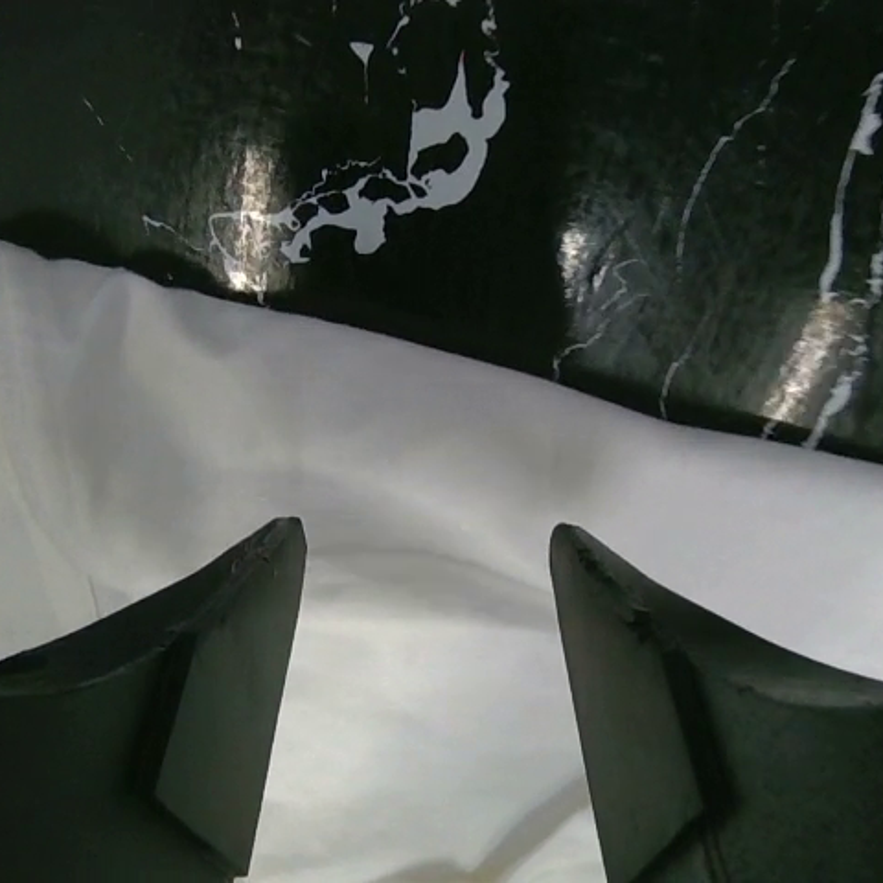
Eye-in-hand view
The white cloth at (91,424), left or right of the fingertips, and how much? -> 73 millimeters to the left
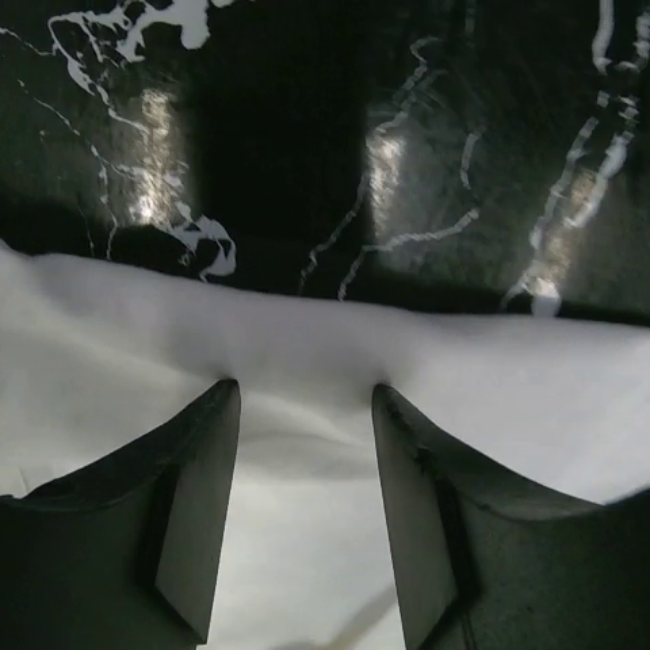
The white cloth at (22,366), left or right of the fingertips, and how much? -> 78 millimeters to the left
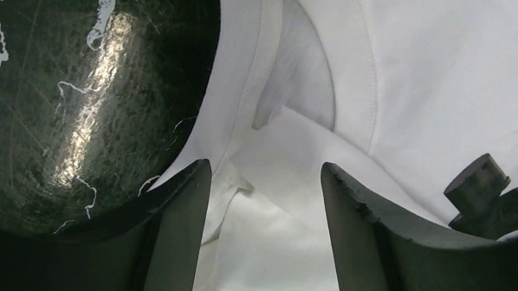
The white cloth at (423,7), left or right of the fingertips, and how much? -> 76 millimeters to the right
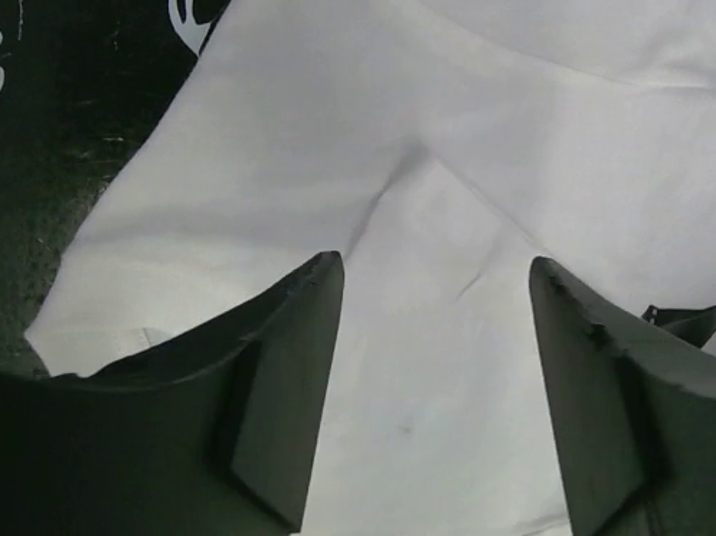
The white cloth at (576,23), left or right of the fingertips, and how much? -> 56 millimeters to the right
